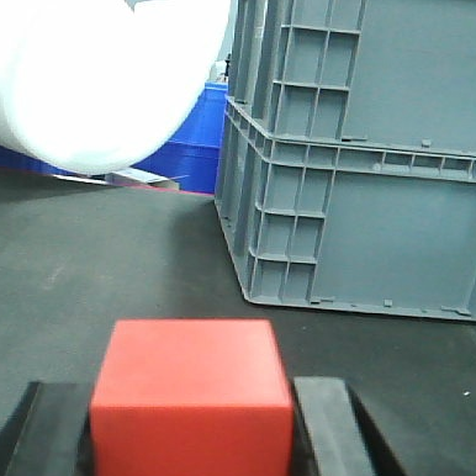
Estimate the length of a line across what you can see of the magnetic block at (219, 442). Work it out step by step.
Real span ≈ 3.0 cm
Endpoints: (94, 442), (290, 442)
Span in the image = 290 - 94 = 196 px
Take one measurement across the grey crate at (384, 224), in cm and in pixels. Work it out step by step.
Real span ≈ 22.1 cm
Endpoints: (368, 312), (398, 151)
Span in the image = sqrt((398 - 368)^2 + (312 - 151)^2) = 164 px
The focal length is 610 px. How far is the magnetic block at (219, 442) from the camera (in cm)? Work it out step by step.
Depth = focal length * real span / span in the image = 610 * 3.0 / 196 = 9.3 cm
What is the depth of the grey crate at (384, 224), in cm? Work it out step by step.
Depth = focal length * real span / span in the image = 610 * 22.1 / 164 = 82.2 cm
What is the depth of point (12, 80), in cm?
112.0
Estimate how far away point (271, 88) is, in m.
0.747
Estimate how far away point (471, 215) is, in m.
0.799
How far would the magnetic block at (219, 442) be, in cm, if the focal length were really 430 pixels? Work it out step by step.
Depth = focal length * real span / span in the image = 430 * 3.0 / 196 = 6.6 cm
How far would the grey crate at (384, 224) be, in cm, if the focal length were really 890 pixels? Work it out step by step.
Depth = focal length * real span / span in the image = 890 * 22.1 / 164 = 119.9 cm
